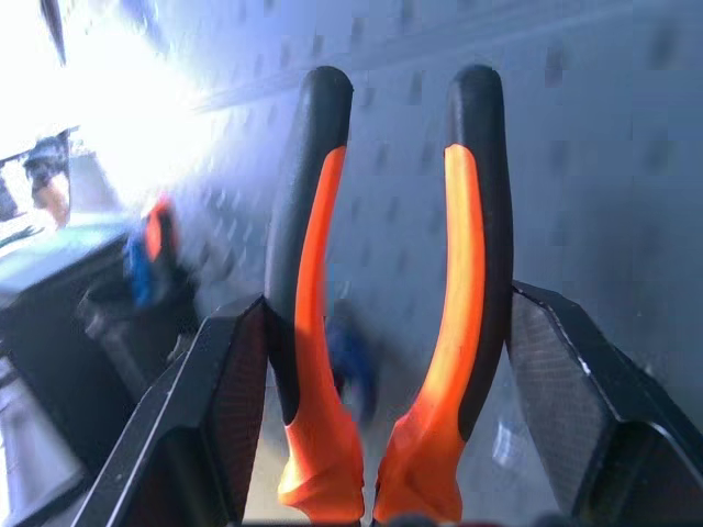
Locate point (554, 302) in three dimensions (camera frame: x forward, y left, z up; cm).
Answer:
(8.0, -3.9, -0.7)

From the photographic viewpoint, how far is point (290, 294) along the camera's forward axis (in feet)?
0.280

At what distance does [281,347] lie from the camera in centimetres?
8.5

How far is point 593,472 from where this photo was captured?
0.064m

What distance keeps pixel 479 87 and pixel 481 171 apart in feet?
0.062

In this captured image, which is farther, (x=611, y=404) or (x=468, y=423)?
(x=468, y=423)

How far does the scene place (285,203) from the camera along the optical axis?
0.086 m

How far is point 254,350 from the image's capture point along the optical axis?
3.25 inches

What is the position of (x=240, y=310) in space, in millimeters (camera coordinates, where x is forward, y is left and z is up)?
(83, 20, -9)

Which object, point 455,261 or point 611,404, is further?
point 455,261

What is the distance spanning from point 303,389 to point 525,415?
0.045 m

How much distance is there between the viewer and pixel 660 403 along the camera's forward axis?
6.1cm

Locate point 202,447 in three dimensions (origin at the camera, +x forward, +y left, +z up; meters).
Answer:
(0.061, 0.021, -0.026)

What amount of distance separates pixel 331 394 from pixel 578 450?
0.045m

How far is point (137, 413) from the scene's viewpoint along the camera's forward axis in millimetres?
64

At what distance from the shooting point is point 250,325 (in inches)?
3.24

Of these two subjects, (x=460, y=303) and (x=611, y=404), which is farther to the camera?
(x=460, y=303)

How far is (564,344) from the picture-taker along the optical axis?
71 millimetres

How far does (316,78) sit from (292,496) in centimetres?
8.7
